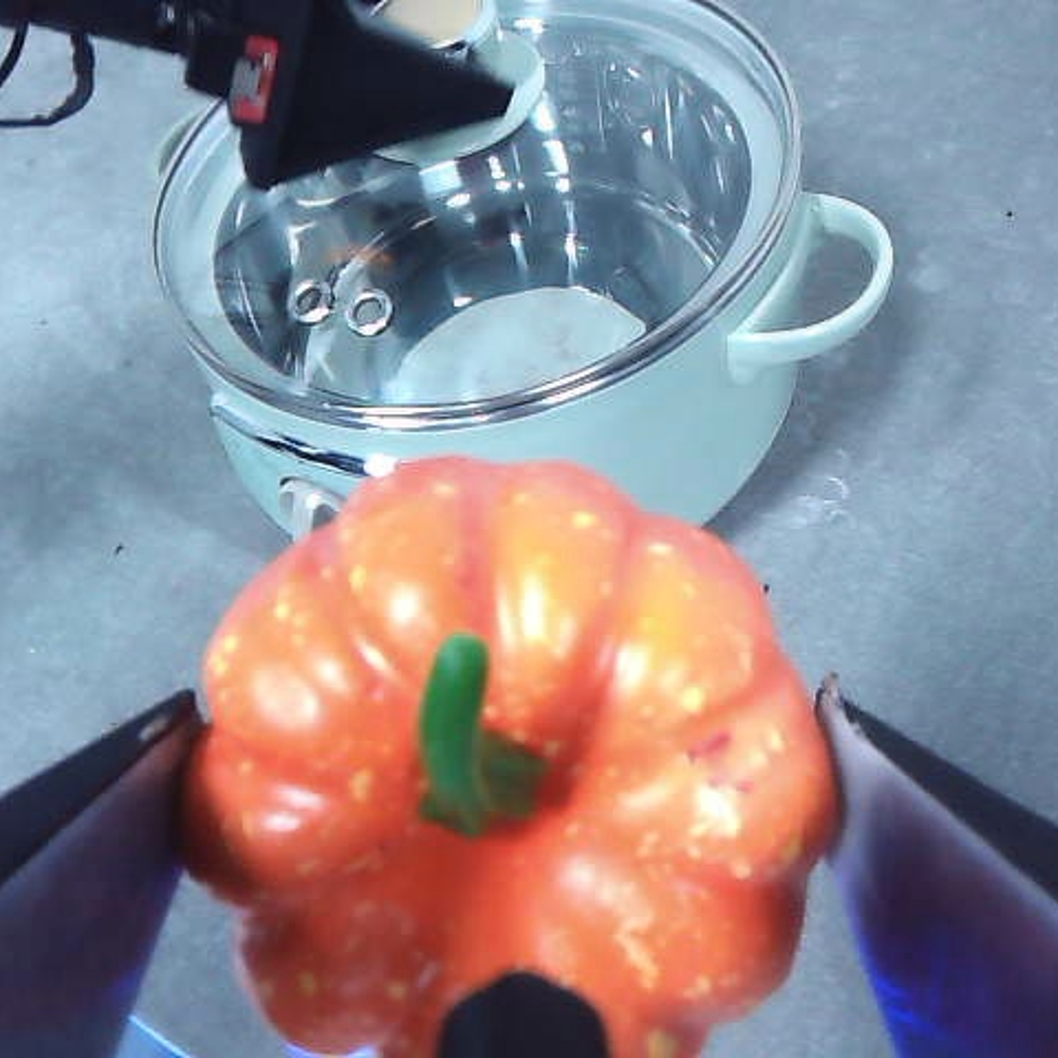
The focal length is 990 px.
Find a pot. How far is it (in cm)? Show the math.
Location: (666, 419)
Opposite edges: (158, 275), (891, 251)
Span in the image = sqrt((891 - 158)^2 + (275 - 251)^2) = 733 px
True span: about 26.9 cm
Distance from the camera = focal length * true span / span in the image = 990 * 26.9 / 733 = 36.3 cm
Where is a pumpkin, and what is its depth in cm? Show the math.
Location: (512, 750)
Opposite edges: (195, 758), (827, 758)
Span in the image = 827 - 195 = 632 px
True span: about 6.6 cm
Distance from the camera = focal length * true span / span in the image = 990 * 6.6 / 632 = 10.3 cm
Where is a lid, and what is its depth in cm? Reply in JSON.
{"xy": [514, 106], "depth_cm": 35.0}
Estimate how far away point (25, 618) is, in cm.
46.5
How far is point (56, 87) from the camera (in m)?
0.716
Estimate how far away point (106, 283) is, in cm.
58.8
